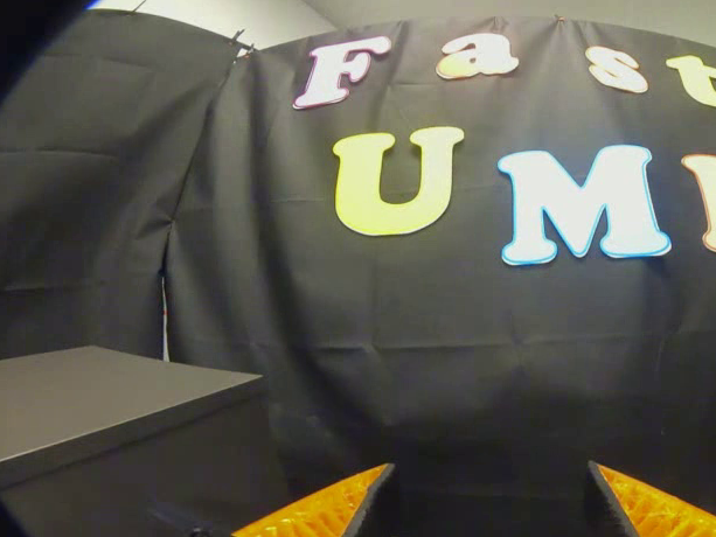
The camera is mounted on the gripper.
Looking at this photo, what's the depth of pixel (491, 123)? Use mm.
848 mm.
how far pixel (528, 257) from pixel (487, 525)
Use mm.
708 mm.
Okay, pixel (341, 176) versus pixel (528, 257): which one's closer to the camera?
Pixel (528, 257).
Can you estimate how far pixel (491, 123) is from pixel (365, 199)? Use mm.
372 mm.
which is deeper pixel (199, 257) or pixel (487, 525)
Pixel (199, 257).
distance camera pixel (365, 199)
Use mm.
917 mm.
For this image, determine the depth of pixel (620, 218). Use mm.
645 mm.
